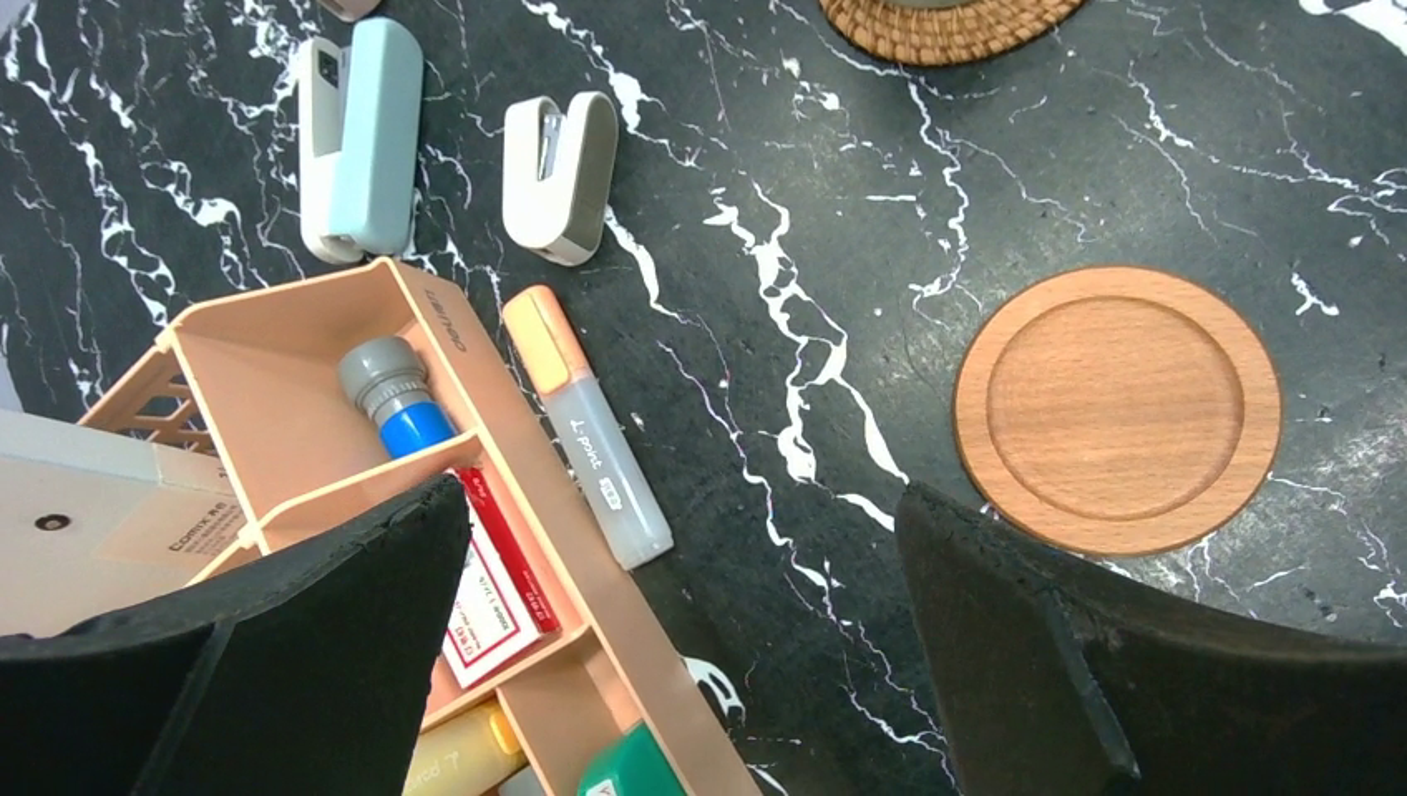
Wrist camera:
How far does the marker at (613,481) extend at its longest, in millimetres? Digits only. -> 115
How wide do my fingers need to spread to hold the marker at (613,481), in millimetres? Digits only. -> 22
Depth of the pen organizer at (236,365) from the viewer, in millimetres? Digits only. -> 258
